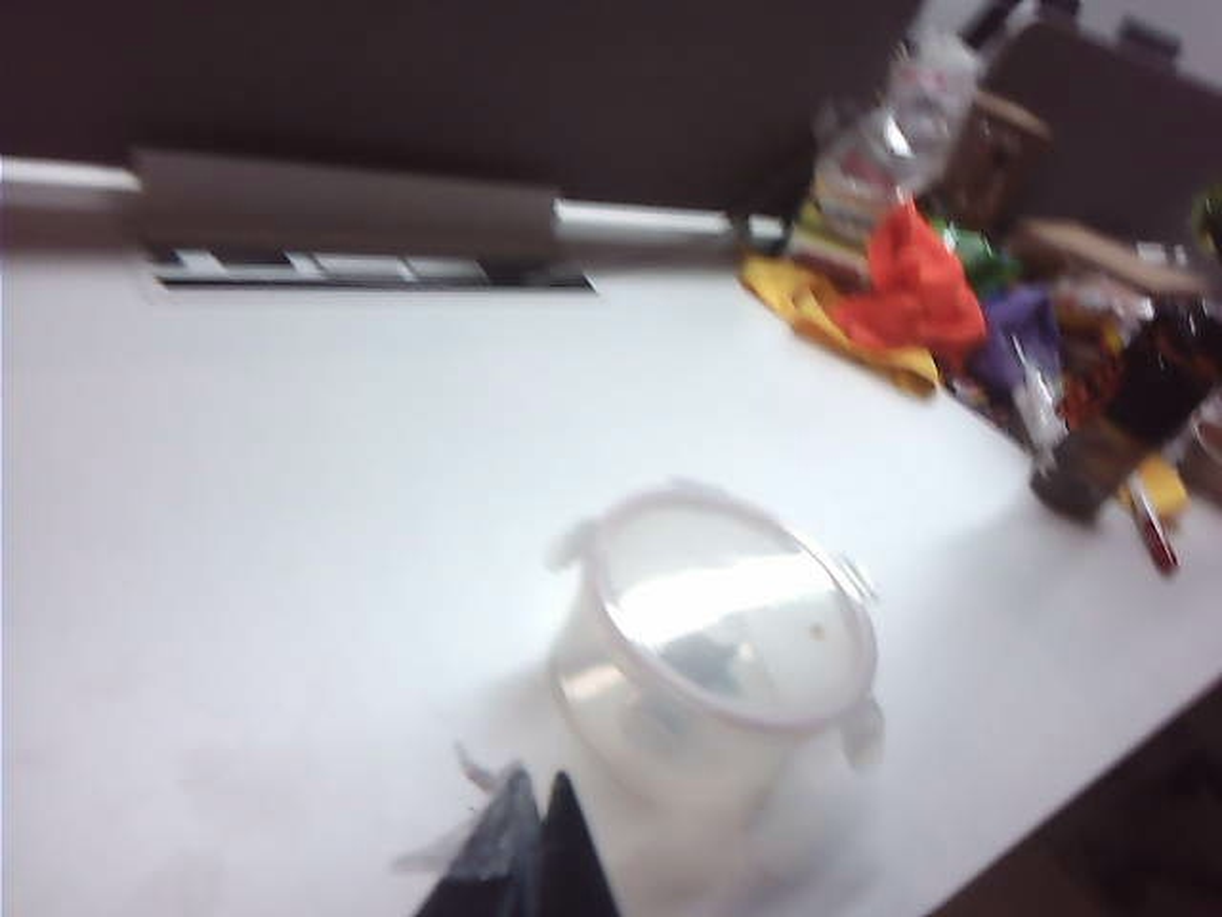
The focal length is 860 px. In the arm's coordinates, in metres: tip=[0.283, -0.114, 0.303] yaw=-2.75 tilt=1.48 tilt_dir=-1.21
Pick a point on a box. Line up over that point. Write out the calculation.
Box: at (716, 660)
Where the gripper would land: below the image
Error right in the image ~ 0.124 m
Error up in the image ~ 0.235 m
Image right, in the arm's axes = (cos(yaw), sin(yaw)) = (cos(-2.75), sin(-2.75)) = (-0.924, -0.382)
Image up, in the arm's axes = (-sin(yaw), cos(yaw)) = (0.382, -0.924)
Move = error right * image right + error up * image up = 0.124 * (-0.924, -0.382) + 0.235 * (0.382, -0.924) = (-0.025, -0.265) m
Target = tip + move = (0.283, -0.114) + (-0.025, -0.265) = (0.258, -0.379) m
Length of the move = sqrt((-0.025)**2 + (-0.265)**2) = 0.266 m
Lined up already (within 0.02 m)? 0.266 >= 0.02, so no
